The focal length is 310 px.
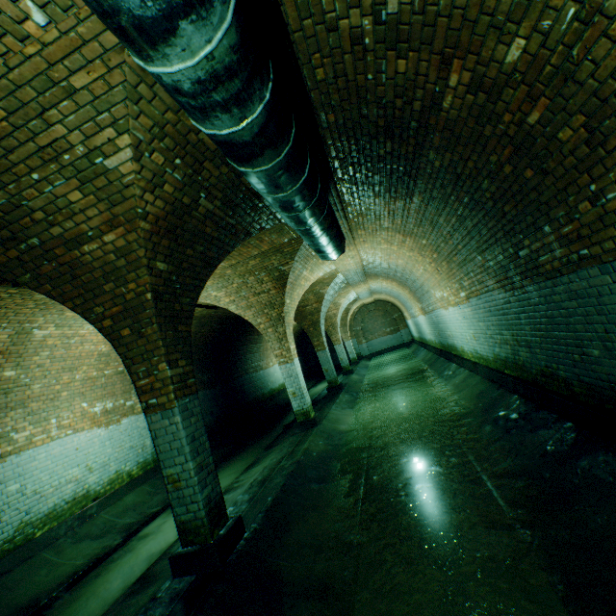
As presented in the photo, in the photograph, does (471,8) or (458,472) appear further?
(458,472)

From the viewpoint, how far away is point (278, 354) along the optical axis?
8.63m

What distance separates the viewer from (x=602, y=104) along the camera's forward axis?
203 cm

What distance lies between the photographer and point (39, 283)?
356 cm

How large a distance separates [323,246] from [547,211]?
2.80 m

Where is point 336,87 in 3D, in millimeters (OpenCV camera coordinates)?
(283, -2205, 3074)

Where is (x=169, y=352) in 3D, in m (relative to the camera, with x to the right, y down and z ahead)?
(-1.72, 0.56, 3.83)

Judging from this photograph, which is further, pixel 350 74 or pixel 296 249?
pixel 296 249

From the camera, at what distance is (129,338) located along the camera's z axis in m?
3.78

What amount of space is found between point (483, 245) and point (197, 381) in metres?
11.1

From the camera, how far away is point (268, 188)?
280 centimetres

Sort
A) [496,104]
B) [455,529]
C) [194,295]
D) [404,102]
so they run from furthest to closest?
[194,295] → [455,529] → [404,102] → [496,104]

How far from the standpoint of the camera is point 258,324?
8.61 m

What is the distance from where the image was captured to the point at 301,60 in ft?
8.99

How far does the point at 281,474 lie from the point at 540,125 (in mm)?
5951

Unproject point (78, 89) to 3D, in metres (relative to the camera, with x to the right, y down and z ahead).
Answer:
(-1.72, -1.63, 2.31)

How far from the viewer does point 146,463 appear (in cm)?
891

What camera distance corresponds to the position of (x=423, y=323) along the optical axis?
1594 centimetres

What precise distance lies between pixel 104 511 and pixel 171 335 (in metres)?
6.18

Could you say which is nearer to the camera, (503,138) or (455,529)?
(503,138)

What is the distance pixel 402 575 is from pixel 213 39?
4.48 m

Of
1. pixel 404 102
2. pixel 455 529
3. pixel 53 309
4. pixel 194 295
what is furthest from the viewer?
pixel 53 309

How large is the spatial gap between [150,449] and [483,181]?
10.5m
